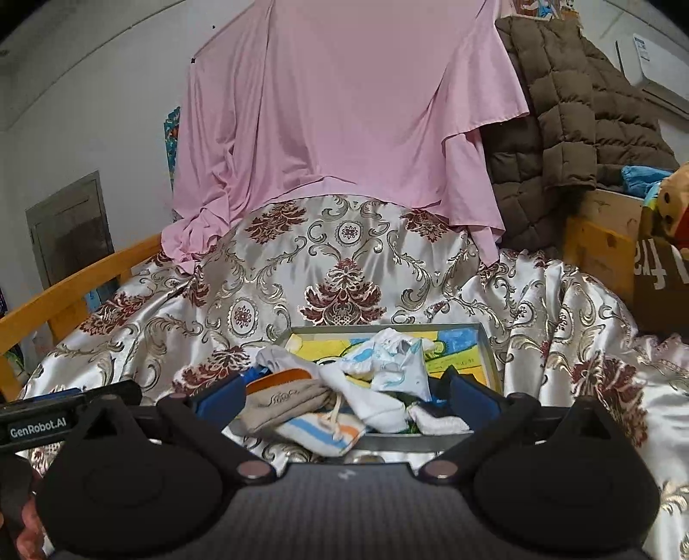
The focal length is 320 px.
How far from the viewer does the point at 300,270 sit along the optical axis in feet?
2.204

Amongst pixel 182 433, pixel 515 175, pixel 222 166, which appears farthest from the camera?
pixel 222 166

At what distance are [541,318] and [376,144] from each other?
2.621ft

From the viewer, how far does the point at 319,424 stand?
33.3 centimetres

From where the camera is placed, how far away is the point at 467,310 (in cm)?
57.5

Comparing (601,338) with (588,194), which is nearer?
(601,338)

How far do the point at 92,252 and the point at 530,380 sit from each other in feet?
6.452

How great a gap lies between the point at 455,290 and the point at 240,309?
43.8 centimetres

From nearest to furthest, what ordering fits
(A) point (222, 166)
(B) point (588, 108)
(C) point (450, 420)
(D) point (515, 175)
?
1. (C) point (450, 420)
2. (B) point (588, 108)
3. (D) point (515, 175)
4. (A) point (222, 166)

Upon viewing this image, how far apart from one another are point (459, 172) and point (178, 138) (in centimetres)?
105.9

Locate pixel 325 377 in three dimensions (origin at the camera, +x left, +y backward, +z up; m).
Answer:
(0.027, -0.365, -0.091)

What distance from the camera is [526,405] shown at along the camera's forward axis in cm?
8.0

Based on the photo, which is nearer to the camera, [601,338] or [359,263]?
[601,338]

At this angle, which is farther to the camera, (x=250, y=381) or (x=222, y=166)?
(x=222, y=166)

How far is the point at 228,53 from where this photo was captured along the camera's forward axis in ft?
2.992

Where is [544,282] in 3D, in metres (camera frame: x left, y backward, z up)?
(-0.358, -0.508, 0.031)

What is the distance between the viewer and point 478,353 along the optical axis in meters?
0.487

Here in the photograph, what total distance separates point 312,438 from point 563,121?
729mm

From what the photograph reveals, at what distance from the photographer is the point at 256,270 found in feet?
2.203

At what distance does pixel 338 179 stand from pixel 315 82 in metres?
0.428

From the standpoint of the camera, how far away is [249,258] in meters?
0.698

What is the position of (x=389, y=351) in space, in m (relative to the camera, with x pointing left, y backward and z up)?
(-0.058, -0.441, -0.073)

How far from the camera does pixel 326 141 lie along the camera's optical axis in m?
0.971
